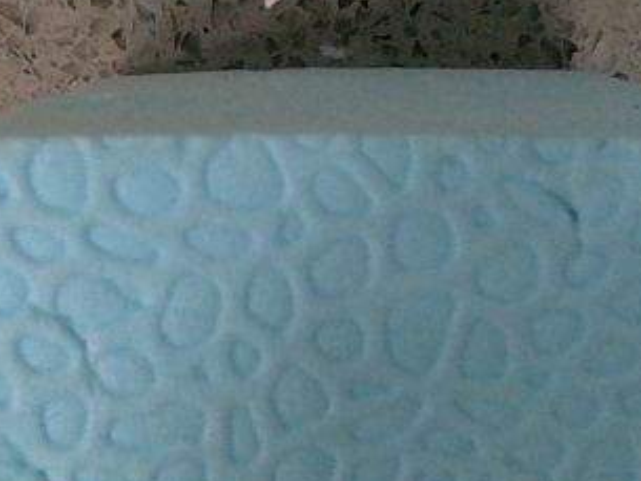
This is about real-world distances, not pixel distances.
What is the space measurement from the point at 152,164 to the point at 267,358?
1.5cm

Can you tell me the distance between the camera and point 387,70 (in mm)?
99

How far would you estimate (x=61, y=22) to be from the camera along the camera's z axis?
9.5 centimetres

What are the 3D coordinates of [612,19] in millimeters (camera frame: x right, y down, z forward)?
(35, -26, 100)

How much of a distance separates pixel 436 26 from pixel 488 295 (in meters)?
0.05

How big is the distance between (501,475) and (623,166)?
23 millimetres

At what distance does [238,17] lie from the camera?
9.6 cm

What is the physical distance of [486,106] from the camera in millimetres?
68

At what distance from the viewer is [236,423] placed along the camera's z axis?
0.06 m

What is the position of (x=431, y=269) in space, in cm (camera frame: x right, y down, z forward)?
(0.7, 0.2, 5.6)

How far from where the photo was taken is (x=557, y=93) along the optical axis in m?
0.08

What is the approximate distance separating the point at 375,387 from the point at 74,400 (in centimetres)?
2.0

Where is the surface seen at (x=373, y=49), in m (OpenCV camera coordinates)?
(0.006, -0.023, 0.099)

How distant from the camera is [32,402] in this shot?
5.7 cm

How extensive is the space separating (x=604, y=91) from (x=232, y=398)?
0.05 meters

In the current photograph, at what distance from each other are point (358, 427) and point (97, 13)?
6.1 centimetres

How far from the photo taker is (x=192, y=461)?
5.8 centimetres

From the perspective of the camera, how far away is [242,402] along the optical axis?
0.188 feet
